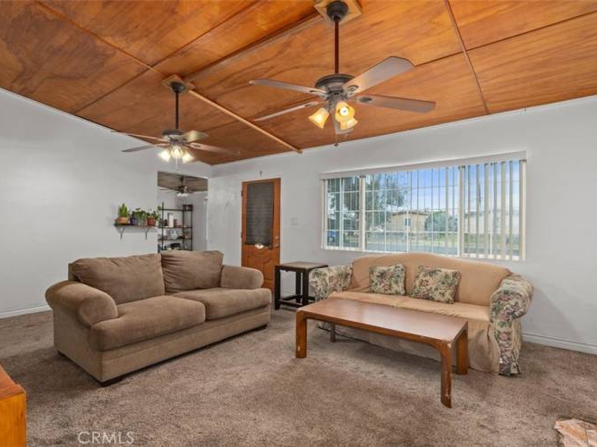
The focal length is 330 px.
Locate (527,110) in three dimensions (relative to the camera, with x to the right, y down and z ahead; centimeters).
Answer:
(240, -119, 355)

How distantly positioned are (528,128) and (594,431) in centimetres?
281

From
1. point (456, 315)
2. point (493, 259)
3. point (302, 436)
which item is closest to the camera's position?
point (302, 436)

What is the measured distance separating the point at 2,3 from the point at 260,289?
132 inches

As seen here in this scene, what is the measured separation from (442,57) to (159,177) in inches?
250

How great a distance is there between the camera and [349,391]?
7.84 feet

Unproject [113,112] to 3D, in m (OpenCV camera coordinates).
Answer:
(-2.53, -1.52, 4.31)

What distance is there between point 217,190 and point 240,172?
2.20ft

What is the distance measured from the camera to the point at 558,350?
3.29m

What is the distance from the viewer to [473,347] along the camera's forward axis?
2794mm

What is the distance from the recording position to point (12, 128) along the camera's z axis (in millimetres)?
4080

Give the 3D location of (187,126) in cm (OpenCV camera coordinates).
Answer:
(-158, -137, 453)

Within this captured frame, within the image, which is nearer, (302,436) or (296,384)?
(302,436)

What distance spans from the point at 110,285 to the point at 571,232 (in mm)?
4459

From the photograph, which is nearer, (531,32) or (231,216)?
(531,32)

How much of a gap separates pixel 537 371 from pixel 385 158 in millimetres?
2847

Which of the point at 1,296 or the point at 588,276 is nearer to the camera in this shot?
the point at 588,276

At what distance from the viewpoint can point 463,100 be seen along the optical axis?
3.44 m

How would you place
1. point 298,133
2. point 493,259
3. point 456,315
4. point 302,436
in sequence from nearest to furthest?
point 302,436 < point 456,315 < point 493,259 < point 298,133

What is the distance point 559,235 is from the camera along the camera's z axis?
11.2ft

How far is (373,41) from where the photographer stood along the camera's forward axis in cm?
252

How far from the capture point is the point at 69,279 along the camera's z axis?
2933mm

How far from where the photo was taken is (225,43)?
264 centimetres
